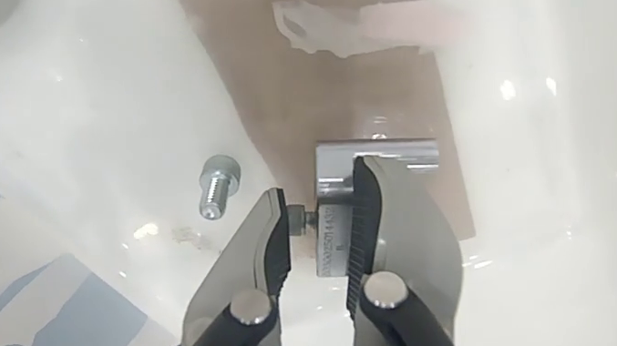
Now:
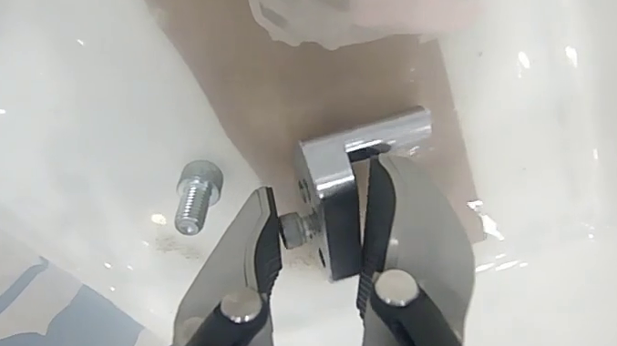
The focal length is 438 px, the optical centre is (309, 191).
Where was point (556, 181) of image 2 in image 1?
[536, 182]
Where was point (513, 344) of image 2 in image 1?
[499, 343]
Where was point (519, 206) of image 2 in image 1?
[504, 205]
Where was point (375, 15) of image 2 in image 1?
[381, 28]
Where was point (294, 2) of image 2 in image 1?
[313, 15]
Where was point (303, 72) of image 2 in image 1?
[317, 76]
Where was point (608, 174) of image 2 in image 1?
[582, 177]
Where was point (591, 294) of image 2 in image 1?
[570, 293]
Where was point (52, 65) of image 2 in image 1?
[95, 63]
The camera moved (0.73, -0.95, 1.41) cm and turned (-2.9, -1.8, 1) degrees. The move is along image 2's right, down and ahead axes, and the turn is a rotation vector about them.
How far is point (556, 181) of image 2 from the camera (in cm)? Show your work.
In image 1: (536, 182)
Lens distortion: small
Corrected for the turn = (536, 182) rotated by (2.9, 1.8, -1) degrees = (554, 155)
Shift in y = 155 - 181 = -26 px
Pixels from centre = 155 - 191 = -36 px
Depth = (focal length * move down - pixels from centre * move ahead) / shift = (438 * (-0.95) - (-36) * 1.41) / (-26) = (-416.1 - (-50.76)) / (-26) = -365.34 / (-26) = 14.1 cm
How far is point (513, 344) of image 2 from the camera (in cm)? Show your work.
In image 1: (499, 343)
Lens distortion: small
Corrected for the turn = (499, 343) rotated by (2.9, 1.8, -1) degrees = (515, 317)
Shift in y = 317 - 344 = -27 px
Pixels from centre = 317 - 191 = 126 px
Depth = (focal length * move down - pixels from centre * move ahead) / shift = (438 * (-0.95) - 126 * 1.41) / (-27) = (-416.1 - 177.66) / (-27) = -593.76 / (-27) = 22.0 cm
